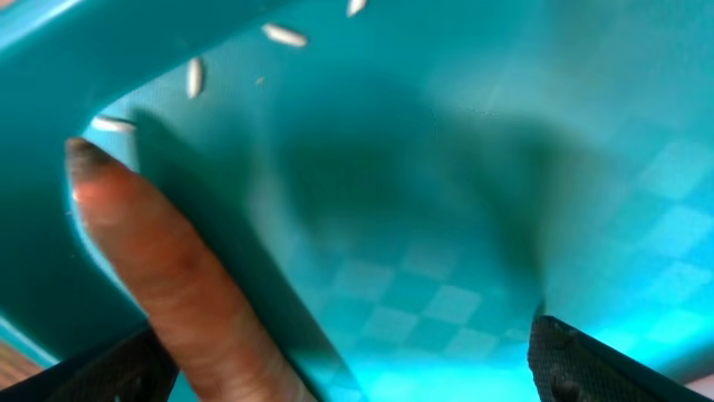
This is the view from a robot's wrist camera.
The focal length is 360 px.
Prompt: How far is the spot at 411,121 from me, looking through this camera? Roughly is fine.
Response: about 0.07 m

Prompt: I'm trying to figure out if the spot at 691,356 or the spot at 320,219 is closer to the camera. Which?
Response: the spot at 320,219

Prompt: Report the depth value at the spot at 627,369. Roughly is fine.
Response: about 0.07 m

